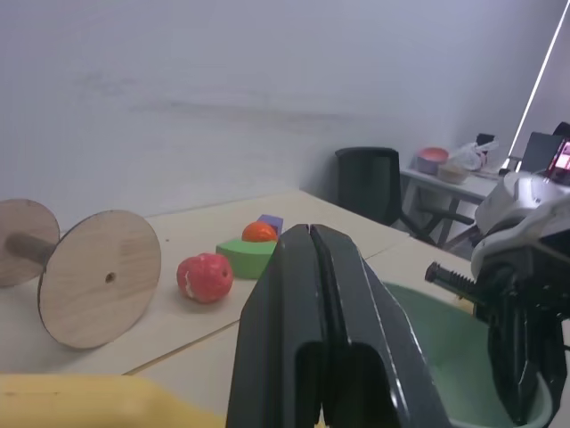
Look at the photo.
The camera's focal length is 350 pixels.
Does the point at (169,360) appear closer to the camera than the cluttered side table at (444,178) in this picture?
Yes

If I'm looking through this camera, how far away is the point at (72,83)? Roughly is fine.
55 cm or so.

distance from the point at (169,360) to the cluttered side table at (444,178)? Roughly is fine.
115 cm

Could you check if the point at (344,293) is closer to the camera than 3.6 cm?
No

